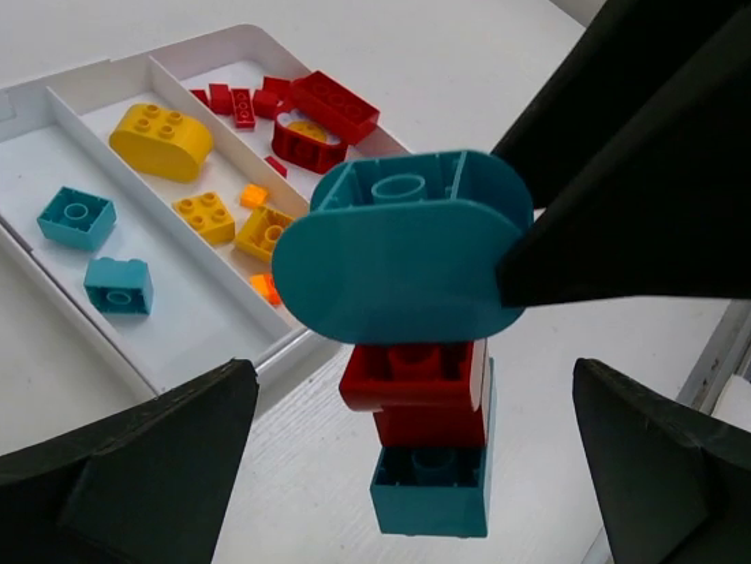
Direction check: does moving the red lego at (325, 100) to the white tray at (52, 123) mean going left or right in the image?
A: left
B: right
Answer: A
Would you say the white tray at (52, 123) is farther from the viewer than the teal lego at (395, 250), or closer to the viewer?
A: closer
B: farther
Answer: B
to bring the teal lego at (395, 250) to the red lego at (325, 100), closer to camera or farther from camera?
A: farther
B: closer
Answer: A
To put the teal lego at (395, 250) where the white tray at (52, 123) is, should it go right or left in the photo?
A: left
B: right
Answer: A
